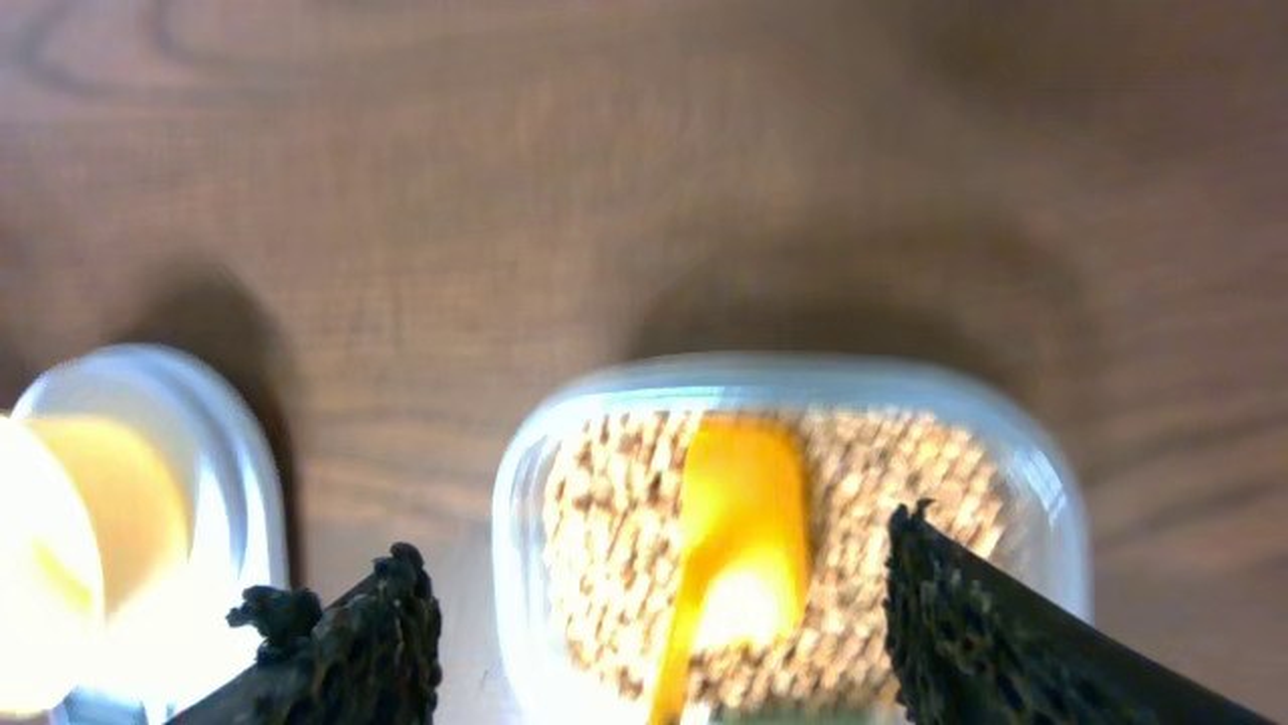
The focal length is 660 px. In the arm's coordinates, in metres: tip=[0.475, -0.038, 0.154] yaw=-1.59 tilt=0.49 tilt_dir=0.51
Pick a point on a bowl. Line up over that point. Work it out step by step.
Bowl: pixel (709, 381)
Spot straight below the gripper: (720, 484)
Offset right in the picture ~ -0.005 m
Offset up in the picture ~ 0.028 m
Picture right, in the arm's axes = (cos(yaw), sin(yaw)) = (cos(-1.59), sin(-1.59)) = (-0.019, -1.000)
Picture up, in the arm's axes = (-sin(yaw), cos(yaw)) = (1.000, -0.019)
Move = offset right * picture right + offset up * picture up = -0.005 * (-0.019, -1.000) + 0.028 * (1.000, -0.019) = (0.028, 0.004) m
Goal = tip + move = (0.475, -0.038) + (0.028, 0.004) = (0.503, -0.034) m
Distance to move = sqrt(0.028**2 + 0.004**2) = 0.028 m
Already lined up (within 0.02 m)? 0.028 >= 0.02, so no
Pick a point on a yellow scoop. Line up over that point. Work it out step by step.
Yellow scoop: pixel (745, 556)
Spot straight below the gripper: (720, 484)
Offset right in the picture ~ 0.007 m
Offset up in the picture ~ -0.017 m
Picture right, in the arm's axes = (cos(yaw), sin(yaw)) = (cos(-1.59), sin(-1.59)) = (-0.019, -1.000)
Picture up, in the arm's axes = (-sin(yaw), cos(yaw)) = (1.000, -0.019)
Move = offset right * picture right + offset up * picture up = 0.007 * (-0.019, -1.000) + (-0.017) * (1.000, -0.019) = (-0.017, -0.007) m
Goal = tip + move = (0.475, -0.038) + (-0.017, -0.007) = (0.458, -0.045) m
Distance to move = sqrt((-0.017)**2 + (-0.007)**2) = 0.018 m
Already lined up (within 0.02 m)? 0.018 < 0.02, so yes
